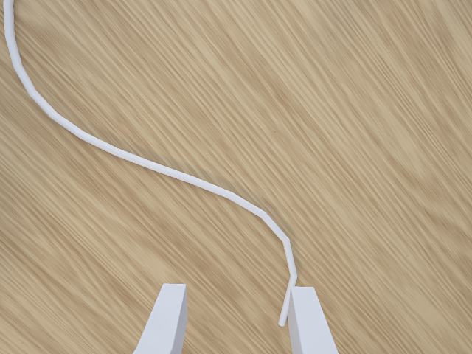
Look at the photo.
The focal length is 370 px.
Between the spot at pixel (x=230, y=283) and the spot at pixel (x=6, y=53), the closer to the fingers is the spot at pixel (x=230, y=283).
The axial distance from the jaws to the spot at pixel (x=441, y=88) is eight centimetres.
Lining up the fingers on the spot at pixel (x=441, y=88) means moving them ten centimetres right and six centimetres up.
